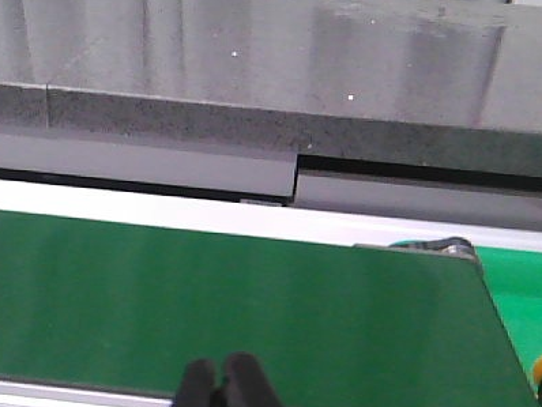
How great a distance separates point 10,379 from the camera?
11.49 inches

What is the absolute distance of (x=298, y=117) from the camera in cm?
56.9

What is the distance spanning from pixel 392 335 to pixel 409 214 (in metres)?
0.291

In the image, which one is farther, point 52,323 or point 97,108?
point 97,108

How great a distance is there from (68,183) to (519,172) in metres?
0.398

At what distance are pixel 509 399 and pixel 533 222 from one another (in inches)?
13.54

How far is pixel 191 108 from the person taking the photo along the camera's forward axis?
0.567 m

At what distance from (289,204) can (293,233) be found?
0.059 metres

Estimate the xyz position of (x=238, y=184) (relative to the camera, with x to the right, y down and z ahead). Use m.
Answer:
(-0.029, -0.018, 0.616)

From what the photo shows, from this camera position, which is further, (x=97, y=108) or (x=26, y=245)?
(x=97, y=108)

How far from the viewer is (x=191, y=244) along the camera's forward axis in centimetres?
40.8

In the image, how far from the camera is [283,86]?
0.627 meters

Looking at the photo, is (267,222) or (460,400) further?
(267,222)

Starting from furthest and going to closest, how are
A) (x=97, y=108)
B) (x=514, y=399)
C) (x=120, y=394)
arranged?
(x=97, y=108), (x=514, y=399), (x=120, y=394)

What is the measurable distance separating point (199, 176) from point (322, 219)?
11.8 cm

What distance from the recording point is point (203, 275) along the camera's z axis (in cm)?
38.1

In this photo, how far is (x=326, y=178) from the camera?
2.017ft

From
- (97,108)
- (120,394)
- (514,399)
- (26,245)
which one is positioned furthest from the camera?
(97,108)

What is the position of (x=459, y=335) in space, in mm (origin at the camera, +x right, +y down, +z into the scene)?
(98, 69, 358)

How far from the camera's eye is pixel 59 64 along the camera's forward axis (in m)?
0.615

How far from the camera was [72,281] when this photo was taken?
0.361m

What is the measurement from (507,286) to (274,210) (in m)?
0.203

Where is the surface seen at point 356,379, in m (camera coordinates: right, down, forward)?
(0.040, 0.083, 0.318)
